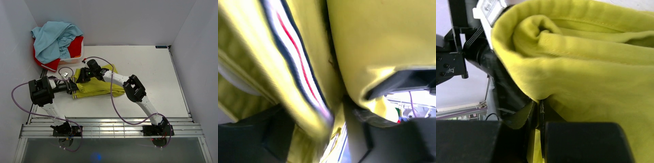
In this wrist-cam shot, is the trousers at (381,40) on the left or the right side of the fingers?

Right.

